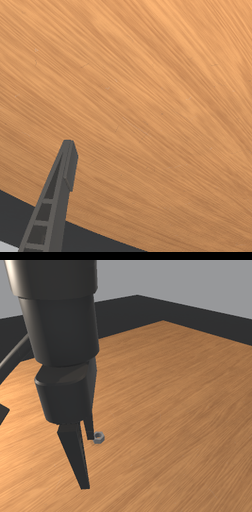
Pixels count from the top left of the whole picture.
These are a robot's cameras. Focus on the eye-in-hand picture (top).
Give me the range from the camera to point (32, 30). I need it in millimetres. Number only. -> 226
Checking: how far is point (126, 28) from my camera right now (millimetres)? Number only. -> 218
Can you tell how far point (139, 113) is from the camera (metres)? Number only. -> 0.293
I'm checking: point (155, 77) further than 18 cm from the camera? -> yes
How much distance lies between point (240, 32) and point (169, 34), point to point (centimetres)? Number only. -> 5.3
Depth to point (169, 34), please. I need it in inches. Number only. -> 8.6
